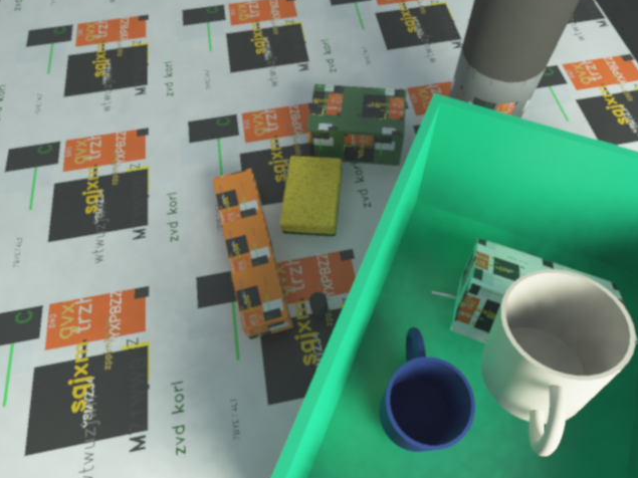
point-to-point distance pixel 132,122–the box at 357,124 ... 13 inches
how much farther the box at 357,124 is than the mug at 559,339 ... 7 inches
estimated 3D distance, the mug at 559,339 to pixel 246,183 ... 15 inches
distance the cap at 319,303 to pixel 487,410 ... 8 inches
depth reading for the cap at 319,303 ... 18 inches
